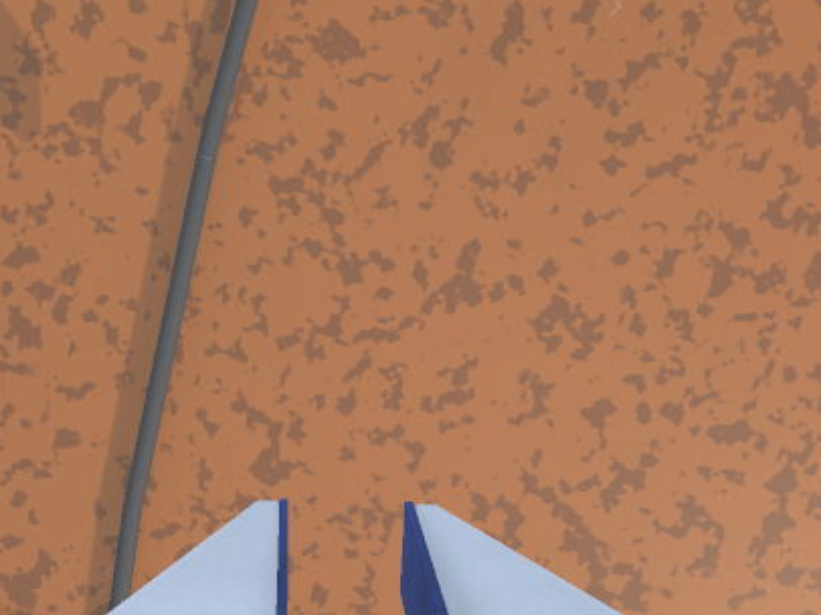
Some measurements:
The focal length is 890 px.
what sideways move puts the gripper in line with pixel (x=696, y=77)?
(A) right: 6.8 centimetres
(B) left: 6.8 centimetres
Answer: A
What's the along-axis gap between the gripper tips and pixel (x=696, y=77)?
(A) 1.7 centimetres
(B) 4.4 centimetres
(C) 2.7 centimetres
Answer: B
